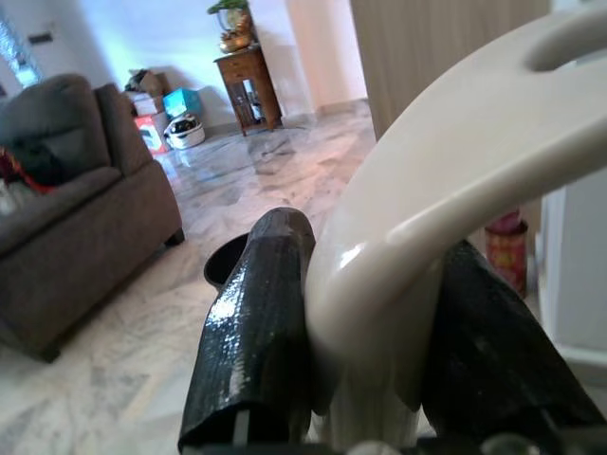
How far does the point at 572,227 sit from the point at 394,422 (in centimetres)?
74.4

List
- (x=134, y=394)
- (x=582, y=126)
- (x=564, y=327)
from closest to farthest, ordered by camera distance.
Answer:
1. (x=582, y=126)
2. (x=564, y=327)
3. (x=134, y=394)

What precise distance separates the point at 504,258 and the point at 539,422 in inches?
39.83

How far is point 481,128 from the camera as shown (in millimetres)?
72

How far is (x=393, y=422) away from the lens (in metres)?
0.07

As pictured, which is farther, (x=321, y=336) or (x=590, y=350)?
(x=590, y=350)

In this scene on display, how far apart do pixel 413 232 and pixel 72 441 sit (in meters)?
1.37

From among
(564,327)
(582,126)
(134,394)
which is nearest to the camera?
(582,126)

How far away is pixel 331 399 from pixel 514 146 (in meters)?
0.06

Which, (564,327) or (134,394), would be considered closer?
(564,327)

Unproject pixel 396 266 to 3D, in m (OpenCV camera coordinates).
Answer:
(0.018, 0.008, 0.073)

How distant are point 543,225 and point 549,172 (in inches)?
42.83

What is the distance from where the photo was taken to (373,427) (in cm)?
7.3

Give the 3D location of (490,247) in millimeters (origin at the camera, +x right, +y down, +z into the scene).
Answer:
(485, 63, 983)

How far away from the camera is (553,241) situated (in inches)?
31.34

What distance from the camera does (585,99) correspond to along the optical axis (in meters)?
0.06

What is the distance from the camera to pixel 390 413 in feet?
0.24

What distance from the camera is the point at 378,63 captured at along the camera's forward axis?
100.7cm

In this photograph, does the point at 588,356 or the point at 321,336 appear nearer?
the point at 321,336

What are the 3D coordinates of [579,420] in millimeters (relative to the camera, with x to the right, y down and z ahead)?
(49, 35, 68)

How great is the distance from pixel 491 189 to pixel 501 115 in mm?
16

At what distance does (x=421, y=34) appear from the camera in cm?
92.8

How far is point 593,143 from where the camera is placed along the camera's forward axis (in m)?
0.06
